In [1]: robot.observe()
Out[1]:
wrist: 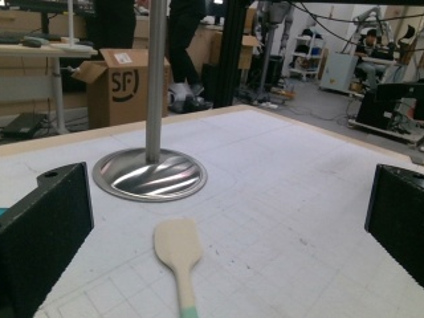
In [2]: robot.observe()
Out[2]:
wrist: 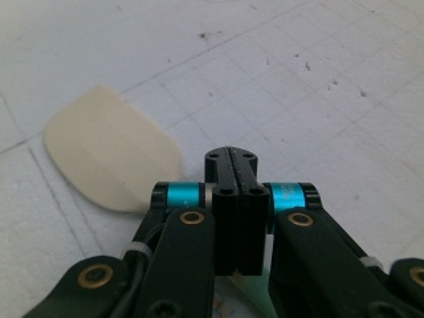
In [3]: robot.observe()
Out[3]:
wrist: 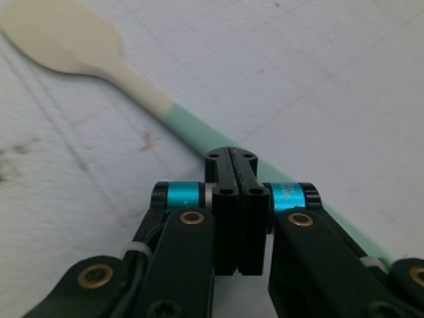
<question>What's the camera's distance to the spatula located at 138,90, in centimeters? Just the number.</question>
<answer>13.0</answer>
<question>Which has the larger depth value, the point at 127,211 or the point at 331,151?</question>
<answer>point at 331,151</answer>
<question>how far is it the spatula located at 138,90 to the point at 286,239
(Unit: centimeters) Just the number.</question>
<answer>9.6</answer>
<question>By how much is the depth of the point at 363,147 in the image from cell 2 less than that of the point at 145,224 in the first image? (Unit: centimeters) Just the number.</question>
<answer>15.6</answer>
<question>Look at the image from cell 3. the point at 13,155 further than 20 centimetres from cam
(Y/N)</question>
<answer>N</answer>
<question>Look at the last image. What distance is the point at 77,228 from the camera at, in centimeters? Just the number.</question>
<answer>9.9</answer>
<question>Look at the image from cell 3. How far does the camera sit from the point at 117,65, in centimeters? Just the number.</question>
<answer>13.5</answer>
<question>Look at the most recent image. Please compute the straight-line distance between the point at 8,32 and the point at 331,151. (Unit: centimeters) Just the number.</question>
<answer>16.3</answer>
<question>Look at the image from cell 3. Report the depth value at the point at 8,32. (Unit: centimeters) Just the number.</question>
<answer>13.4</answer>
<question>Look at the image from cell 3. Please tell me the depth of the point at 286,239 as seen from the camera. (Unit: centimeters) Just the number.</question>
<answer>6.3</answer>
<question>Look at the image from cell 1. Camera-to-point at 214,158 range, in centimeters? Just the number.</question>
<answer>45.3</answer>
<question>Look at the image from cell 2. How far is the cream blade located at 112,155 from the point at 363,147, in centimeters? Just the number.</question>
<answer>10.9</answer>
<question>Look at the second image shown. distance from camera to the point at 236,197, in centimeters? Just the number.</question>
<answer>7.5</answer>
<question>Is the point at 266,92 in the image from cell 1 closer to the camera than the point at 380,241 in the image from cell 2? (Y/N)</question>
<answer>N</answer>
